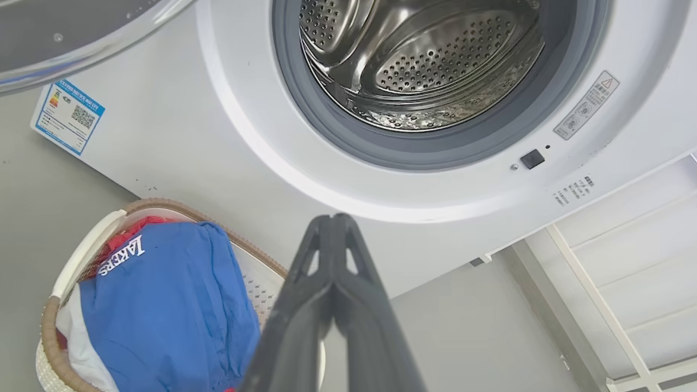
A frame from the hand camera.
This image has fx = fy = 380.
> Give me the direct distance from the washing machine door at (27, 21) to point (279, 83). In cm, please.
25.9cm
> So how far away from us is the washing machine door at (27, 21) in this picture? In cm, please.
22.3cm
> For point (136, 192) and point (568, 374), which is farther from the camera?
point (568, 374)
